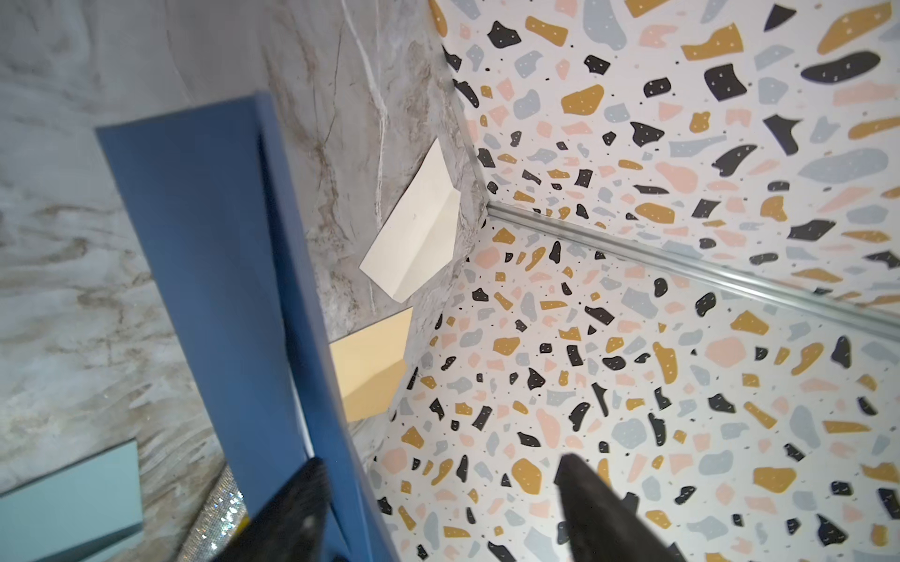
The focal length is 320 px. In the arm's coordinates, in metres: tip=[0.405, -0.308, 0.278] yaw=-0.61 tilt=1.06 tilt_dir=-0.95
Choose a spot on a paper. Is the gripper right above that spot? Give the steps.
Paper: at (410, 250)
Where the gripper would land: (78, 222)
Gap right in the picture ≈ 0.297 m
Gap up in the picture ≈ -0.203 m
Picture right, in the arm's axes = (cos(yaw), sin(yaw)) = (cos(-0.61), sin(-0.61)) = (0.820, -0.573)
Picture up, in the arm's axes = (-sin(yaw), cos(yaw)) = (0.573, 0.820)
Move = gap right × picture right + gap up × picture up = 0.297 × (0.820, -0.573) + (-0.203) × (0.573, 0.820) = (0.127, -0.337) m
New position = tip + move = (0.405, -0.308) + (0.127, -0.337) = (0.532, -0.645) m
Length of the move = √(0.127² + (-0.337)²) = 0.360 m
Lined up (within 0.02 m)? 0.360 ≥ 0.02, so no
